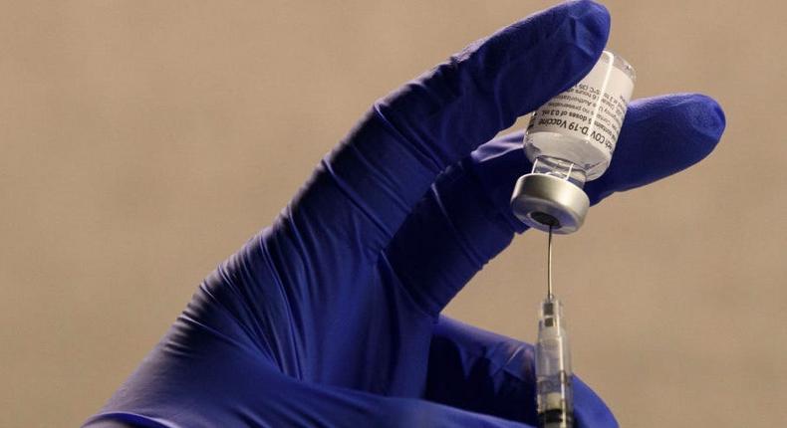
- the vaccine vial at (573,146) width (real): 1.6 cm
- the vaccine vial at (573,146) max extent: 3.4 cm
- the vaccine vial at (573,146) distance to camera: 30.9 cm
